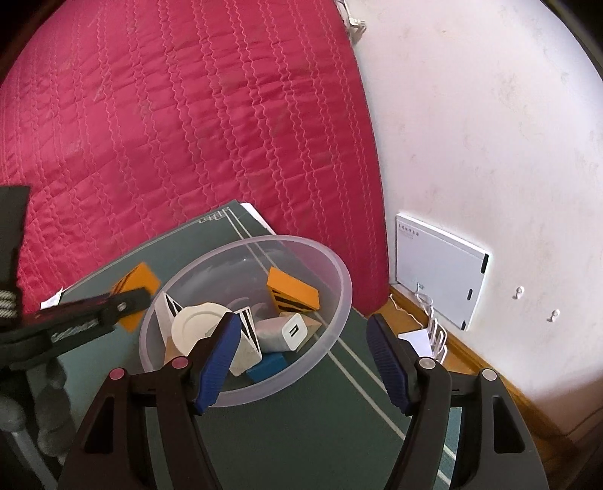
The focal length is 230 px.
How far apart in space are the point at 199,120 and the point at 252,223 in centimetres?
33.9

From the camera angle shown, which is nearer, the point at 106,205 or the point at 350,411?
the point at 350,411

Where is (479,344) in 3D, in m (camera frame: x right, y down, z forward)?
(0.653, 0.328, 0.625)

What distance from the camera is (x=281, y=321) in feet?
0.571

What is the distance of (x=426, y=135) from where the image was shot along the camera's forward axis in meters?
0.553

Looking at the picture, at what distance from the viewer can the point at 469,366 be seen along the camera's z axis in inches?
26.51

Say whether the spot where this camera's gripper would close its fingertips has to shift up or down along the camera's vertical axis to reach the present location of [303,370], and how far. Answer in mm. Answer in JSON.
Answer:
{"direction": "down", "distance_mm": 39}

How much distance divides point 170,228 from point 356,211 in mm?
608

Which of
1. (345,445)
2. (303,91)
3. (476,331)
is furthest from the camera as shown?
(476,331)

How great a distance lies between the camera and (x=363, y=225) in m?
0.843

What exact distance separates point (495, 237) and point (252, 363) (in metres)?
0.663

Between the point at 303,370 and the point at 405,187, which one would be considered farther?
the point at 405,187

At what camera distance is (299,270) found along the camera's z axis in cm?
28.5

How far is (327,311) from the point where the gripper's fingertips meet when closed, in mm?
98

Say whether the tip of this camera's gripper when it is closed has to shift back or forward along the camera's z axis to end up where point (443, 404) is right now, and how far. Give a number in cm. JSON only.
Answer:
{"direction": "back", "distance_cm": 8.0}

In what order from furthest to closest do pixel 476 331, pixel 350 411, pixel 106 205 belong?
1. pixel 476 331
2. pixel 106 205
3. pixel 350 411

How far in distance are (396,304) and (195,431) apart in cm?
115.4

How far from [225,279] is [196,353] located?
8.76 inches

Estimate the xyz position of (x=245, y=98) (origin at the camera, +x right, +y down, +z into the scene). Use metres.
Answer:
(-0.155, -0.427, 0.517)

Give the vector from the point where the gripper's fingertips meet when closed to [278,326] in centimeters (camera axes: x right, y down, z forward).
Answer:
(-1.9, 1.6, 3.8)

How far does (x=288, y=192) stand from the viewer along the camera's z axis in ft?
2.204

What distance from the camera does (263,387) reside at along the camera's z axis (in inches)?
5.13

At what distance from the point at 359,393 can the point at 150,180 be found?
0.641 metres

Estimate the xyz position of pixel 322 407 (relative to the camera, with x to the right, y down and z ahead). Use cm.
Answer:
(1.5, 11.1, 14.3)

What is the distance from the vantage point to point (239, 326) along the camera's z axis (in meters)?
0.109

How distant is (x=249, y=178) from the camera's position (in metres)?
0.615

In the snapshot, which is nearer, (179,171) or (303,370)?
(303,370)
